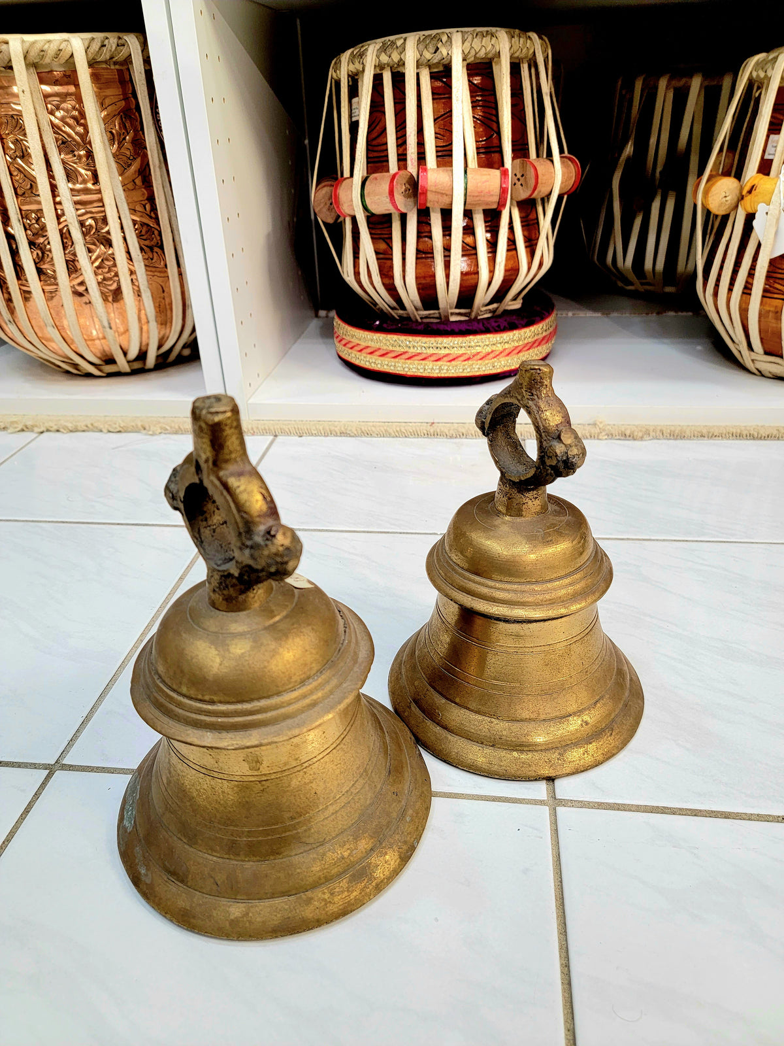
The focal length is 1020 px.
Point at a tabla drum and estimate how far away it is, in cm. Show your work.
Pixel: (442, 199)
Edge pixels: (439, 378), (449, 33)
Apparent span = sqrt((449 - 439)^2 + (378 - 33)^2) = 345 px
Real span ≈ 32.4 cm
Depth = focal length * real span / apparent span = 1020 * 32.4 / 345 = 95.8 cm
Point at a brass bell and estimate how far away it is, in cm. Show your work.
Pixel: (259, 726)
Edge pixels: (217, 395), (285, 931)
Apparent span = sqrt((285 - 217)^2 + (931 - 395)^2) = 540 px
Real span ≈ 27.0 cm
Depth = focal length * real span / apparent span = 1020 * 27.0 / 540 = 51.0 cm
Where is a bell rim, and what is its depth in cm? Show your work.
Pixel: (271, 908)
Edge pixels: (142, 895), (424, 826)
Apparent span = sqrt((424 - 142)^2 + (895 - 826)^2) = 290 px
Real span ≈ 15.1 cm
Depth = focal length * real span / apparent span = 1020 * 15.1 / 290 = 53.1 cm
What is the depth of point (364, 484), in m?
0.90
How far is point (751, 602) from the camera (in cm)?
71.5
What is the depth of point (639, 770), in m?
0.59
